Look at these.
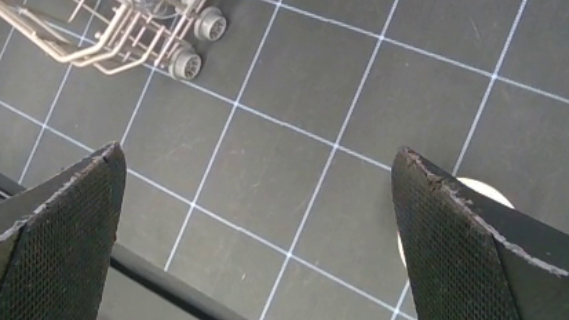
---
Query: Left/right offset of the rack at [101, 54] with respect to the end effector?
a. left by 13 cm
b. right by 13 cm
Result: a
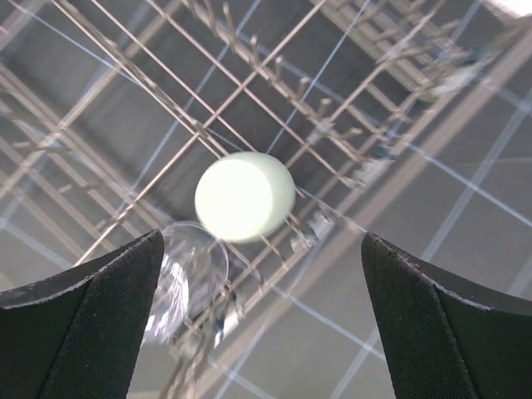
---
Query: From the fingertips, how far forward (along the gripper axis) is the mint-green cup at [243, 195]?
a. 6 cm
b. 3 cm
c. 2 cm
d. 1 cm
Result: a
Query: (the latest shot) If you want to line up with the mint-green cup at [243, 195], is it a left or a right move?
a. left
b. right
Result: a
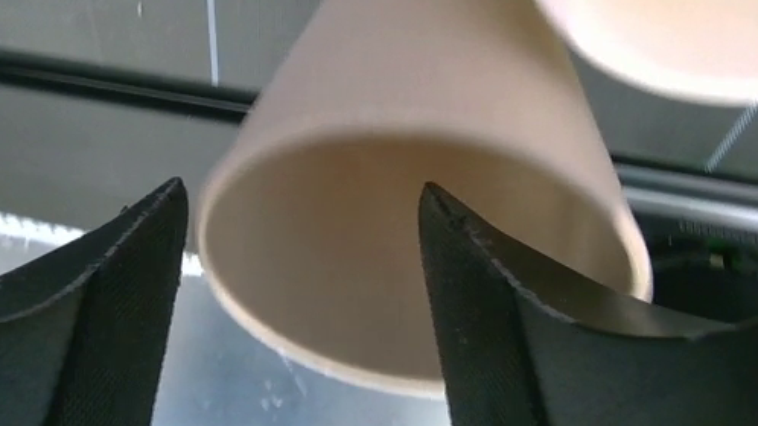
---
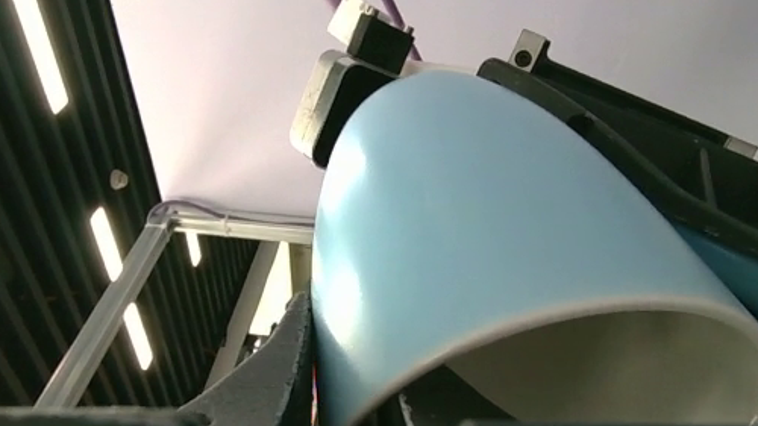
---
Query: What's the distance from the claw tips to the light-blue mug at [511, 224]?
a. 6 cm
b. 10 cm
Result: a
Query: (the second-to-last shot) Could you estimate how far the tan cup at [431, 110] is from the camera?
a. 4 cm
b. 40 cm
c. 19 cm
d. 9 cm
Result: d
